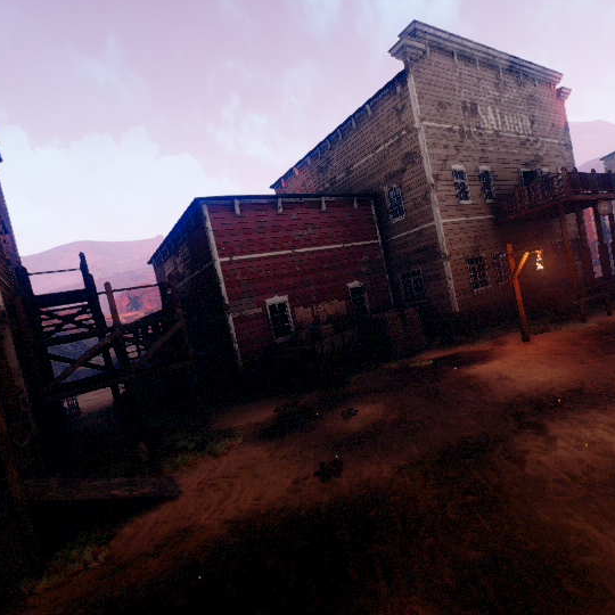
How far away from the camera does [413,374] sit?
445 inches

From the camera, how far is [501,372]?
30.9 feet

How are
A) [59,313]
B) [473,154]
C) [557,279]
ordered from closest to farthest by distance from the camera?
[473,154], [557,279], [59,313]

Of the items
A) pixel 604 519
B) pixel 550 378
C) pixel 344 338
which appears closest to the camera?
pixel 604 519

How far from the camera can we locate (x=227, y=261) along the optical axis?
43.0ft

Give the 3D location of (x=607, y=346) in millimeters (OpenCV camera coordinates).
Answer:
(8166, 1078, 9682)

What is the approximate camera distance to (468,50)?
17.0m

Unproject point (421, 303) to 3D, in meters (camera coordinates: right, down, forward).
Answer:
(5.18, -0.16, 16.35)

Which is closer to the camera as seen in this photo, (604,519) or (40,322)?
(604,519)

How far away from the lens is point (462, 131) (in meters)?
16.4

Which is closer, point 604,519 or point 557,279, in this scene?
point 604,519

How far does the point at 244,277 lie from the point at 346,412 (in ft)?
21.7

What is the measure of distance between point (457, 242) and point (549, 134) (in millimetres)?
11665

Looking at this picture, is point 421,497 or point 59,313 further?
point 59,313

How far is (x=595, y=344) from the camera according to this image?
33.3 ft

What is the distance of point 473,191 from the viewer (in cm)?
1644

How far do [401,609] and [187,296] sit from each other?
15233mm

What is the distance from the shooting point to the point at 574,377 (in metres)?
7.92

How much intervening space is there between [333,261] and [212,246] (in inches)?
204

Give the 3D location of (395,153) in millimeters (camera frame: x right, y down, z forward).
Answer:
(3873, -6706, 16141)

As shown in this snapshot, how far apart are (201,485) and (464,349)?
1032cm

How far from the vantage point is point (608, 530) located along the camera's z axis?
3464mm

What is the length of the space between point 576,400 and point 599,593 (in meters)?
4.72
